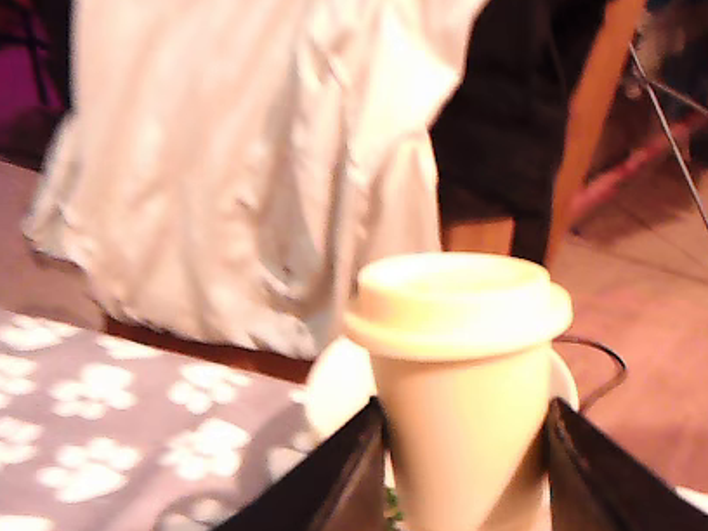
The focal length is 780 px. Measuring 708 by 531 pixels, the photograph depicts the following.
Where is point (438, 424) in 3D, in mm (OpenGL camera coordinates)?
(12, -23, -111)

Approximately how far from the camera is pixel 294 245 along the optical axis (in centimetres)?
50.7

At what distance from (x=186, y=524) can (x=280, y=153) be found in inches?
10.24

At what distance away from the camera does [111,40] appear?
526 millimetres

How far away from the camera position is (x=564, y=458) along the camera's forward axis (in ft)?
0.343

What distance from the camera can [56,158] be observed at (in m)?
0.566

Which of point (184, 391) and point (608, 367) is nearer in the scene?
point (184, 391)

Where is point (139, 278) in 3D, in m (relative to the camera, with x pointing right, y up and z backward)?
(-0.151, -0.009, -0.575)

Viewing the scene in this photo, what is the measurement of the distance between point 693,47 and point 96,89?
5.675 ft

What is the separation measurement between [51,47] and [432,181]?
30.0cm

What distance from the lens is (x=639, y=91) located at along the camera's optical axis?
1735 millimetres

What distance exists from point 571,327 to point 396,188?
1271 mm

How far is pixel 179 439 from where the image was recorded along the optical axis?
0.333 m

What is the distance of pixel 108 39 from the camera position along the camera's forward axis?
52.6 cm

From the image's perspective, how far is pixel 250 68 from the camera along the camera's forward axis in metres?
0.500

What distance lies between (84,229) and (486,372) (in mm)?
496

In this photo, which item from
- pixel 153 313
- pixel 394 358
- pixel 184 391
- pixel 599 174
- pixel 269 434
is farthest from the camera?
pixel 599 174

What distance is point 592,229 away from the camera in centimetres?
197.3

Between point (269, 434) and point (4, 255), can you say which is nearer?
point (269, 434)

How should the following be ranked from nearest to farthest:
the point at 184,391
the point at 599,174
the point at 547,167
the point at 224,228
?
the point at 184,391
the point at 547,167
the point at 224,228
the point at 599,174

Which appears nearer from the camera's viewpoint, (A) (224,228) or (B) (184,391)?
(B) (184,391)

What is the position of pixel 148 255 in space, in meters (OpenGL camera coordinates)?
(-0.143, 0.007, -0.566)

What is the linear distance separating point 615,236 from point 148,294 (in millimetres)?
1586
